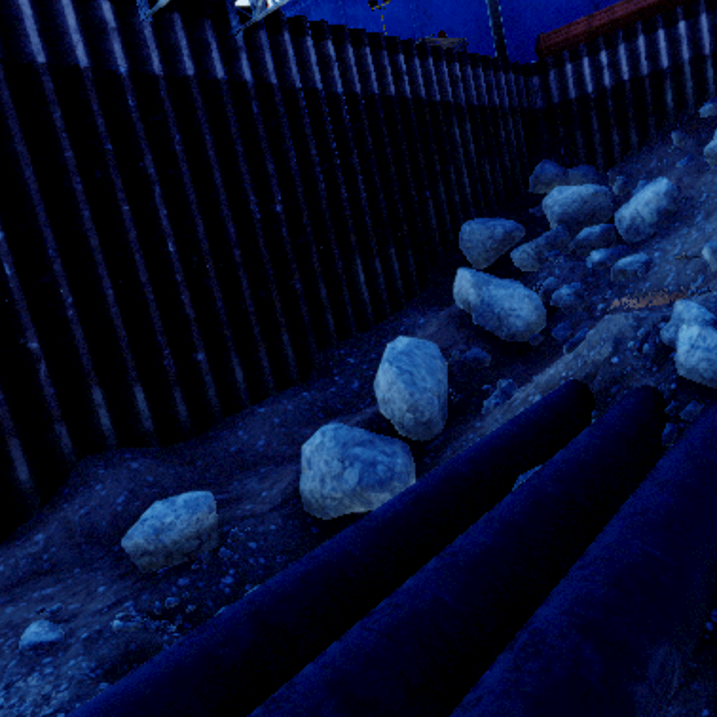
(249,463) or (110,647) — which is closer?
(110,647)

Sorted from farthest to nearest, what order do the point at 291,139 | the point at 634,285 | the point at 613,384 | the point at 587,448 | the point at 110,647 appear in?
the point at 291,139
the point at 634,285
the point at 613,384
the point at 110,647
the point at 587,448

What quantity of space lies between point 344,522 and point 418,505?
2.89m

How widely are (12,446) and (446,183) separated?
383 inches

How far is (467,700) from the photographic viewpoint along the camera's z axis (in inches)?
92.4

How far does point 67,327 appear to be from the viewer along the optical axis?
324 inches

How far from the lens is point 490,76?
1484 cm

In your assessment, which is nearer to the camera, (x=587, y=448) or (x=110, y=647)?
(x=587, y=448)

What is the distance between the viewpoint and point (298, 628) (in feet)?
10.9

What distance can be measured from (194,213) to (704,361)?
729 centimetres

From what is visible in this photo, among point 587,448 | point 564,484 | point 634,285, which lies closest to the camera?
point 564,484

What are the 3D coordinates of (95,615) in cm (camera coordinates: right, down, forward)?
(-226, 227, 590)

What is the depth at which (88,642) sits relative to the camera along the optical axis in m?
5.48

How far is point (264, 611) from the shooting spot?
11.1 ft

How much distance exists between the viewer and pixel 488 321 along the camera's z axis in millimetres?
9868

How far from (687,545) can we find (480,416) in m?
5.05

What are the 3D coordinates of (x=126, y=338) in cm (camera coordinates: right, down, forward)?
(-298, -28, 866)

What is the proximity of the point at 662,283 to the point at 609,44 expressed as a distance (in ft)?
30.5

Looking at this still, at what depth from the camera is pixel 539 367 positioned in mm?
8977

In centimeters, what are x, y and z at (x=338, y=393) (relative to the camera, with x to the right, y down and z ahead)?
(-24, 55, 993)

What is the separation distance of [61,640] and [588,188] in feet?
38.6

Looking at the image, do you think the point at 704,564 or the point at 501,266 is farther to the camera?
the point at 501,266

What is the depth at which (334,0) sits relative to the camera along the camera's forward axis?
2819 cm
